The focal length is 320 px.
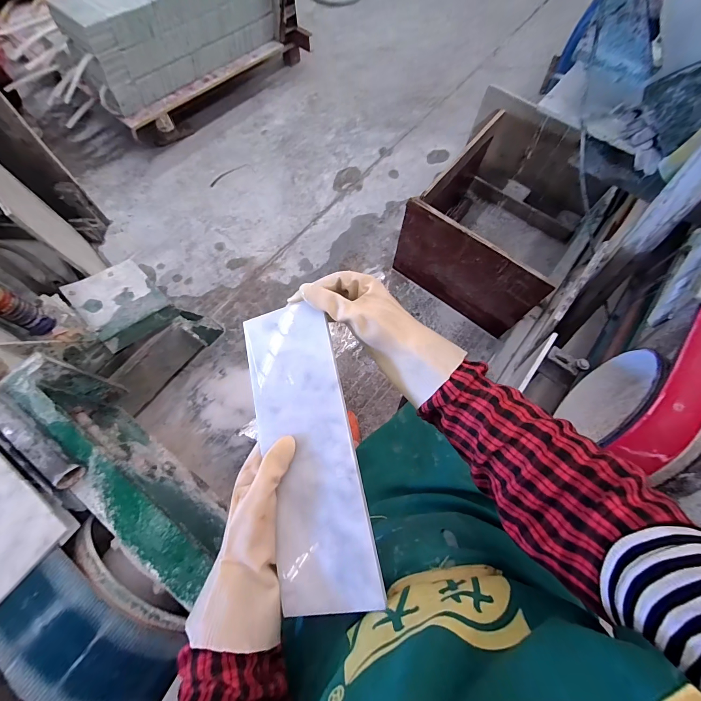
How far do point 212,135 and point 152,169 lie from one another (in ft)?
1.282

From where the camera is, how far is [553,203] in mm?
1548

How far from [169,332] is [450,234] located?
1.015m

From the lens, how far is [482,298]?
123.1 cm

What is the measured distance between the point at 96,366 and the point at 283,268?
31.88 inches

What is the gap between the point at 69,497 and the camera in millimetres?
453

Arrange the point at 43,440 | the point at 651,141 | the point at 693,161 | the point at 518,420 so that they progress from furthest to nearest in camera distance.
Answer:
the point at 651,141, the point at 693,161, the point at 43,440, the point at 518,420

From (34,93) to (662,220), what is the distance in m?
2.907

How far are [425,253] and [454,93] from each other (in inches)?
57.54

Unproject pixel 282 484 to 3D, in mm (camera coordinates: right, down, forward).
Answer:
(-70, 138, 325)

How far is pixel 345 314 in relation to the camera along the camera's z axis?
0.333 metres

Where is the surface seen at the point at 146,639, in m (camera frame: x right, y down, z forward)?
(-0.265, 0.375, 0.410)

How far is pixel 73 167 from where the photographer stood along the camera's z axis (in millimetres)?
1654

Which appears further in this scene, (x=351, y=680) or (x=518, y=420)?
(x=518, y=420)

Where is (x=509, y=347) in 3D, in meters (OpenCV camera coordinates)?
(0.583, -0.011, 1.160)

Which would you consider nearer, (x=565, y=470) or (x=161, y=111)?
(x=565, y=470)

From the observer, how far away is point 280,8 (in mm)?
1717

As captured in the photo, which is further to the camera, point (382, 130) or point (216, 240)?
point (382, 130)

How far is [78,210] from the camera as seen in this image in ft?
4.592

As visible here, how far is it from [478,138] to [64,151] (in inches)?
81.38

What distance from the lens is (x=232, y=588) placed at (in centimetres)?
28.6

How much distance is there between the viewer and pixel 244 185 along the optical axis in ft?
5.401

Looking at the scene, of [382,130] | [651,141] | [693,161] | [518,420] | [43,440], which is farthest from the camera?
[382,130]
